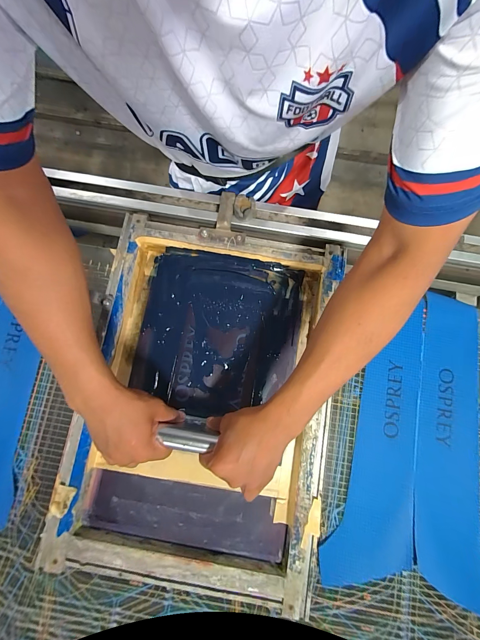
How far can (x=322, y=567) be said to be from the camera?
387 millimetres

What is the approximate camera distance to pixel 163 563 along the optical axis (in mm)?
373

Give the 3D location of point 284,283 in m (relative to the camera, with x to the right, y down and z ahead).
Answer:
(0.079, -0.065, 0.467)

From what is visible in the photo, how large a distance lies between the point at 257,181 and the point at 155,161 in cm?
105.2

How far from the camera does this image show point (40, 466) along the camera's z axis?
0.419 metres

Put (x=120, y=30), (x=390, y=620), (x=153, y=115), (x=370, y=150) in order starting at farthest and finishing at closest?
1. (x=370, y=150)
2. (x=390, y=620)
3. (x=153, y=115)
4. (x=120, y=30)

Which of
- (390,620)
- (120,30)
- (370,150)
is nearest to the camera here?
(120,30)

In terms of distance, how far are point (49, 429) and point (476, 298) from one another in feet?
2.557

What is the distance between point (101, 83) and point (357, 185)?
4.471ft

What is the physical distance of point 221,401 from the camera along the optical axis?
17.01 inches

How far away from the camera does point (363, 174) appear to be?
1.309m

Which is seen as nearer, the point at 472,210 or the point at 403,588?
the point at 472,210

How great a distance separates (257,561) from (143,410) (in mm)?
295

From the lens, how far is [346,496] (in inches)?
16.01

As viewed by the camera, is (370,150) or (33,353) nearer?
(33,353)

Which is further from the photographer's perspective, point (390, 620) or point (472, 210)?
point (390, 620)

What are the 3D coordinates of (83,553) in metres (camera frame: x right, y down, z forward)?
(-0.219, 0.328, 0.372)

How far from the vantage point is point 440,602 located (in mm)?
379

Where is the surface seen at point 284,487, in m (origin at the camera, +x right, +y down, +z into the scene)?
(0.068, 0.258, 0.409)

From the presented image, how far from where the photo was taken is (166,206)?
18.80 inches

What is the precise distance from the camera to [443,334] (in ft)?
1.475

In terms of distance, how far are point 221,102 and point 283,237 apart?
0.890ft

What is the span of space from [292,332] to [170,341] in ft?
0.679
